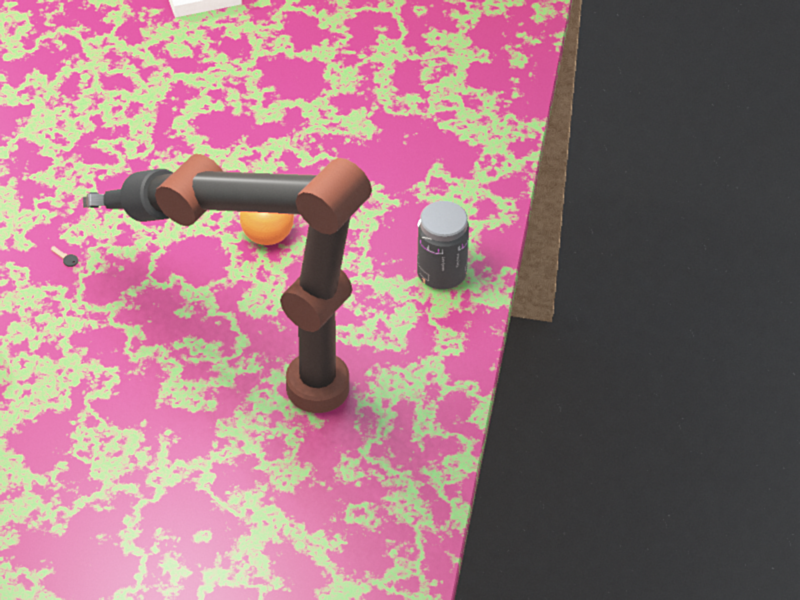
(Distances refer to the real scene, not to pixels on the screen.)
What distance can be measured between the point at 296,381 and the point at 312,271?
0.24 meters

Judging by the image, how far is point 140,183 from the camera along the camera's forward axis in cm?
353.2

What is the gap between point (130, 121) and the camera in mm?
3965

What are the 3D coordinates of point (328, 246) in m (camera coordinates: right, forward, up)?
(-0.089, 3.372, 0.066)

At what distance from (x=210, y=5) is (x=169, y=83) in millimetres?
164

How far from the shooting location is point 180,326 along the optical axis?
12.203 feet

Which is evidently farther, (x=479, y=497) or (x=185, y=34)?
(x=479, y=497)

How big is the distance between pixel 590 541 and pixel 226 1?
1.11 meters

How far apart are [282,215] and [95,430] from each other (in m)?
0.41

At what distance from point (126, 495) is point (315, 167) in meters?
0.63

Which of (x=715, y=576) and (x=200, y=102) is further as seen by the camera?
(x=715, y=576)

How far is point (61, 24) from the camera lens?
409.1cm

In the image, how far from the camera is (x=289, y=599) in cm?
343.8

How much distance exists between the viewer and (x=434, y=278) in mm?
3745

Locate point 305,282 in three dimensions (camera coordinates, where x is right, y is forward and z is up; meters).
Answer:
(-0.120, 3.449, 0.022)

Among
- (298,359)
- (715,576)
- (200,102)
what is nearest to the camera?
(298,359)

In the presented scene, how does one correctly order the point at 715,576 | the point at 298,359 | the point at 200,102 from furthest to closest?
the point at 715,576, the point at 200,102, the point at 298,359

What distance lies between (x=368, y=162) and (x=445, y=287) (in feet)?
0.87

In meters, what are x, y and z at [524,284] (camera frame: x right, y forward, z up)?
(0.218, 4.751, 0.027)

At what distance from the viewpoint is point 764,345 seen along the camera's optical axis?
4.79 meters

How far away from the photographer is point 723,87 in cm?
519.1

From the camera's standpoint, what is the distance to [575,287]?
4.87 metres

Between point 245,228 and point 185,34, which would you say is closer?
point 245,228
